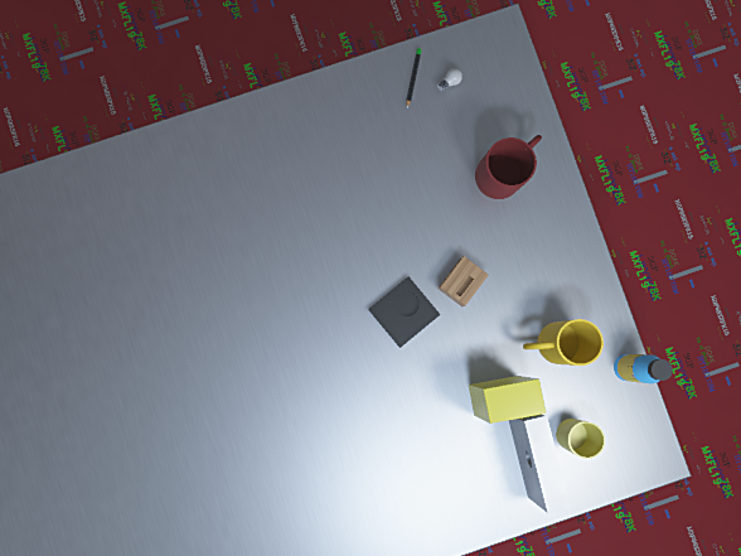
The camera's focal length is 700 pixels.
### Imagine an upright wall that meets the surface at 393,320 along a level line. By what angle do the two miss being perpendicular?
~1°.

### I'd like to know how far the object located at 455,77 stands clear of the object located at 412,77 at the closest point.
~0.037 m.

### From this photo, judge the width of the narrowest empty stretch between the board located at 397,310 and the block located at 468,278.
~0.024 m.

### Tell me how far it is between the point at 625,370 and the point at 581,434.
~0.125 m.

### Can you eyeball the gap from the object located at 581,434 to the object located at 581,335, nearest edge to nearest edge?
~0.084 m.

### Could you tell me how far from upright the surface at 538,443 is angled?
~89°.

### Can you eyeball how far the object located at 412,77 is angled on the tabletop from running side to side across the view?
~78°.

